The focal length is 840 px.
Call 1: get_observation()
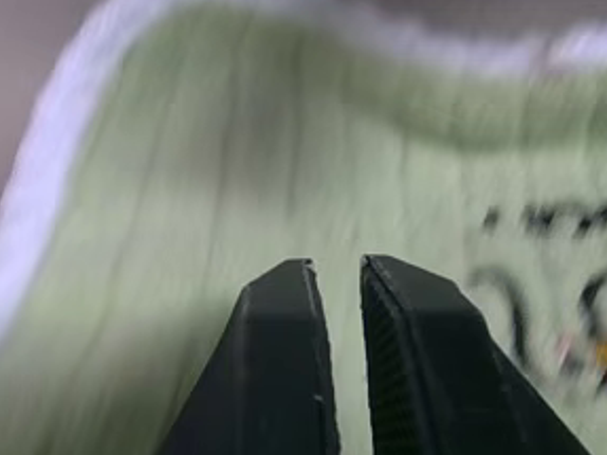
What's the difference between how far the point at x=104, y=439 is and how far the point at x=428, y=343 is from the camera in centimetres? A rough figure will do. 3
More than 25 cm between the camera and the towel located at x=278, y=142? No.
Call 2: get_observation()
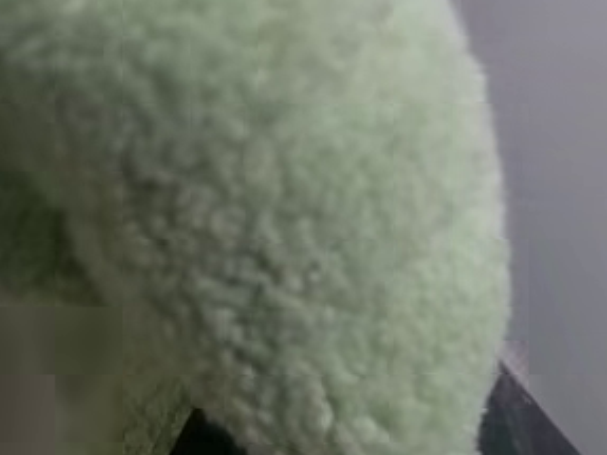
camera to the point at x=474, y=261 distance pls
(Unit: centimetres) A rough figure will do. 7
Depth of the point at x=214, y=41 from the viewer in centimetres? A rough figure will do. 5
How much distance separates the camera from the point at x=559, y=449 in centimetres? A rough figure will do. 7
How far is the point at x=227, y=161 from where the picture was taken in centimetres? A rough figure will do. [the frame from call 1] 15
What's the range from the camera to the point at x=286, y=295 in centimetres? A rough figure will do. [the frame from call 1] 9
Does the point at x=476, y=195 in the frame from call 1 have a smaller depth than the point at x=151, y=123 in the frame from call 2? No.
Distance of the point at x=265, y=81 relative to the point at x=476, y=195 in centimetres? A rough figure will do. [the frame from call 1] 5
